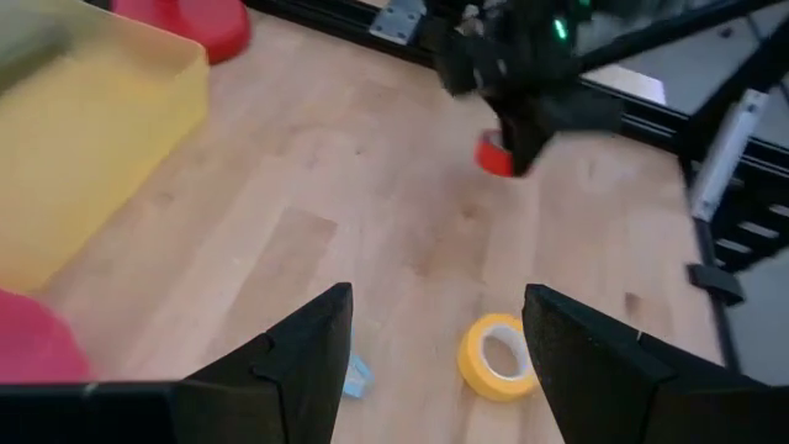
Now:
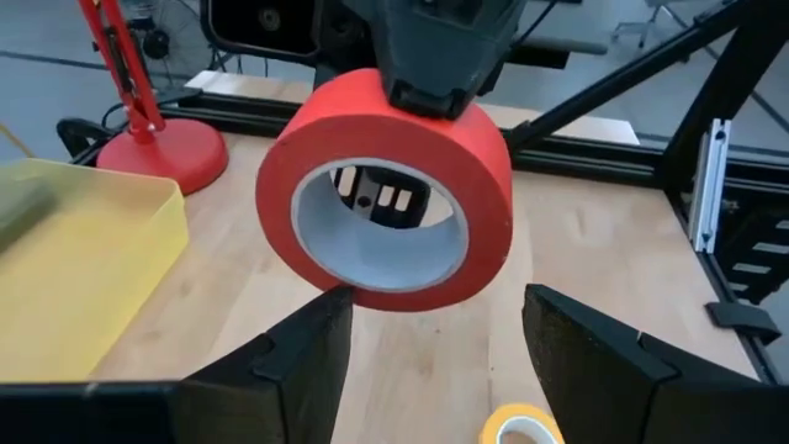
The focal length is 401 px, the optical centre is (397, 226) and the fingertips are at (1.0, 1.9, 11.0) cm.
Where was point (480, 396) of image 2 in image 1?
[469, 302]
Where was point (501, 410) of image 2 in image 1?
[486, 317]
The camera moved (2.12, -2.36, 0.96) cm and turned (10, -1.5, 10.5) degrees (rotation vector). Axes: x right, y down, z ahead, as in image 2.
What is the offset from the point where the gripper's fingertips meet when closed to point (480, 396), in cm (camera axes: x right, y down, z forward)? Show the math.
Match in image 1: (469, 302)
Lens distortion: small
Without the rotation = (469, 302) rotated by (-10, 1.5, -10.5) degrees = (504, 361)
Parallax in y = 361 - 396 = -35 px
Pixels from centre = 361 - 226 = 135 px
Depth = (focal length × move down - pixels from centre × move ahead) / parallax = (401 × (-2.36) - 135 × 0.96) / (-35) = (-946.36 - 129.6) / (-35) = -1075.96 / (-35) = 30.7 cm
Right of the camera = (x - centre x) × depth / focal length = (480 - 397) × 30.7 / 401 = 6.4 cm
Down from the camera = (y - centre y) × depth / focal length = (396 - 226) × 30.7 / 401 = 13.0 cm
From the fingertips = (right, down, depth) - fingertips = (6.4, 13.0, 30.7) - (1.0, 1.9, 11.0) = (5.4, 11.1, 19.7) cm
Between the fingers? no
